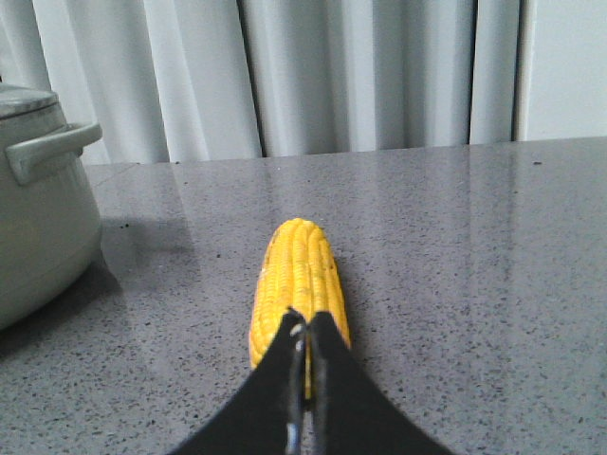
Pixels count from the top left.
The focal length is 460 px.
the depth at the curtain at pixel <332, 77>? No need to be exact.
27 inches

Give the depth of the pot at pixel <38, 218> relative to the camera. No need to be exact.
12 inches

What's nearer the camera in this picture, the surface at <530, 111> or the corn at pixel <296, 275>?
the corn at pixel <296, 275>

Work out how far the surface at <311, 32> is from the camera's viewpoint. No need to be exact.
26 inches

